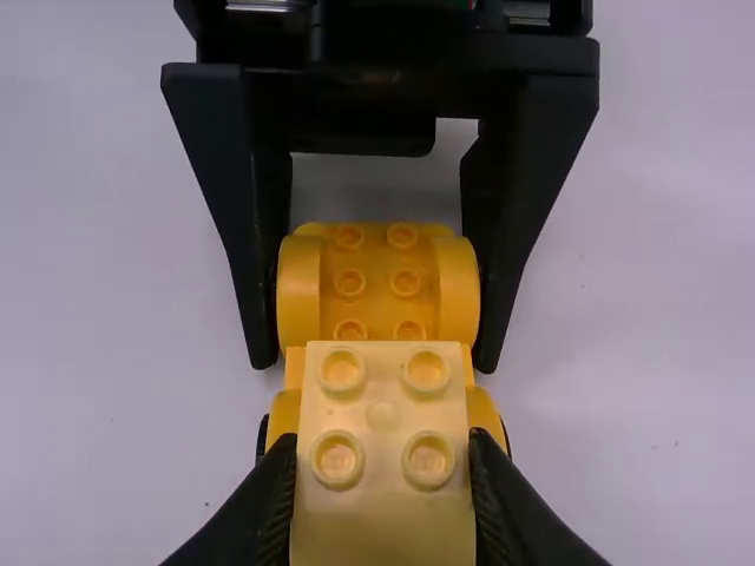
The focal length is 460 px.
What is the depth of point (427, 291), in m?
0.134
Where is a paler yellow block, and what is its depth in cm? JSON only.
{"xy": [383, 494], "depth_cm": 8.2}
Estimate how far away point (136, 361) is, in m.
0.143
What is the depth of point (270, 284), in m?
0.129
